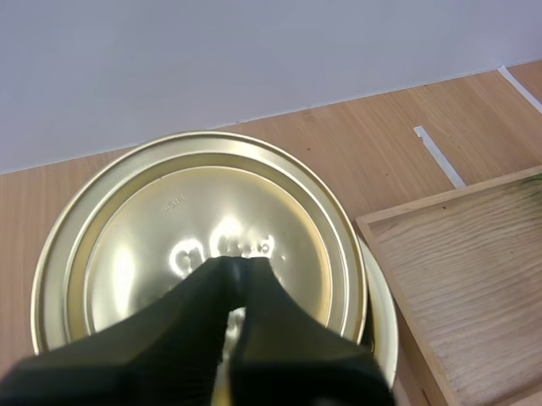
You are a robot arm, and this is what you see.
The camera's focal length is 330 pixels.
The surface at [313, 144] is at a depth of 0.34 m.
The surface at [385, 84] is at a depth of 0.38 m.
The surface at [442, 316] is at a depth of 0.25 m.
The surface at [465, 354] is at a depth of 0.24 m.
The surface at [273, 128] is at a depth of 0.35 m.
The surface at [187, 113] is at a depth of 0.32 m.
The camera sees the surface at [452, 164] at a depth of 0.34 m.
